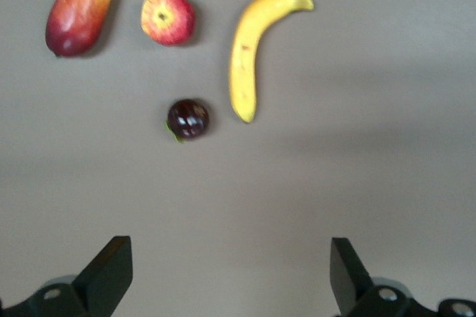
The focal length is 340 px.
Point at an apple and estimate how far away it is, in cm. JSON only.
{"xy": [168, 18], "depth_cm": 42.8}
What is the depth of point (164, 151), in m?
0.527
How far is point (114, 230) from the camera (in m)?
0.557
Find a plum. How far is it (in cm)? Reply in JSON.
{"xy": [187, 119], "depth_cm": 46.6}
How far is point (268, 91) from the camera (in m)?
0.505
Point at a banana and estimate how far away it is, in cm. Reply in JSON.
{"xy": [254, 49], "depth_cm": 46.0}
